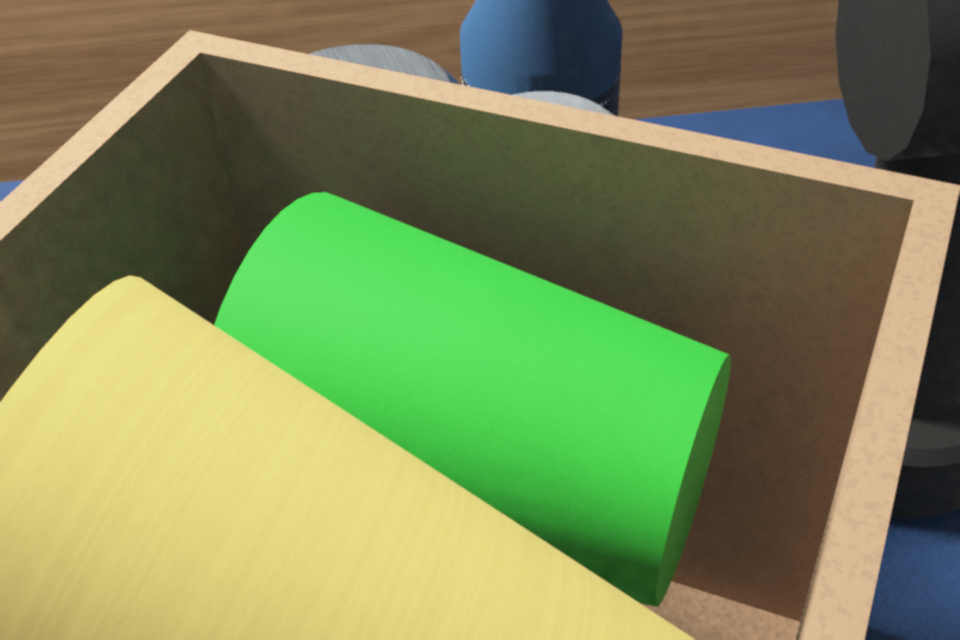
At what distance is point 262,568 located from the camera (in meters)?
0.16

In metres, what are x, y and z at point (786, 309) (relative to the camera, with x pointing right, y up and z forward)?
(0.076, 0.003, 0.301)

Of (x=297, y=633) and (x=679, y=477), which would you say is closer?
(x=297, y=633)

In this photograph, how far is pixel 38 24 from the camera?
0.84m

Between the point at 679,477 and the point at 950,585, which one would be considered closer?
the point at 679,477

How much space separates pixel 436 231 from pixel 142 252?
0.08m

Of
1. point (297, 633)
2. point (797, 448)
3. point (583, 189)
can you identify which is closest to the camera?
point (297, 633)

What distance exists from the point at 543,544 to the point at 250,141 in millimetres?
179

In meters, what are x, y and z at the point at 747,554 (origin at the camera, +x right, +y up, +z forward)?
(0.081, -0.071, 0.370)

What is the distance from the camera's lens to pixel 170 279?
0.33m

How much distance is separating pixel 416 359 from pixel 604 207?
0.251ft

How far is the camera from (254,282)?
0.849 feet

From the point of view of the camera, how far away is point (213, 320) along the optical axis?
362 mm

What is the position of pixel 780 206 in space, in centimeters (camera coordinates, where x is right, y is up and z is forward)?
(6.9, 2.6, 28.2)

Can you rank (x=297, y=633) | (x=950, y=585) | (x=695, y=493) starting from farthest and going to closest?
1. (x=950, y=585)
2. (x=695, y=493)
3. (x=297, y=633)

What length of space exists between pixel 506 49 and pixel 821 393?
0.592ft

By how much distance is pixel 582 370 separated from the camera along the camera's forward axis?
249 millimetres

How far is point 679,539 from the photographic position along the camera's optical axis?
27.1 cm

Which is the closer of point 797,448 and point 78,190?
point 78,190

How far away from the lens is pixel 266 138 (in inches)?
13.09

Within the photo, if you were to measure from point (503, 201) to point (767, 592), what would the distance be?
0.16 meters

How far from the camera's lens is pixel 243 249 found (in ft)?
1.21

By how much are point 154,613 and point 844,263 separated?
0.615 ft
